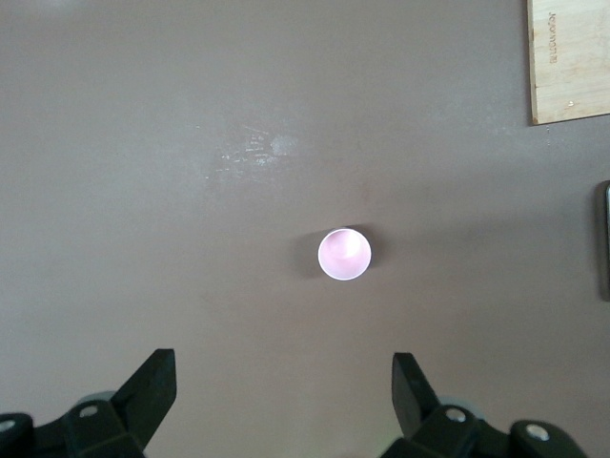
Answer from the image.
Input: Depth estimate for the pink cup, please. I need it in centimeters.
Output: 61.0
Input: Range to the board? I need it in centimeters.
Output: 53.9
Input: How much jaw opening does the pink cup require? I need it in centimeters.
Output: 8.4
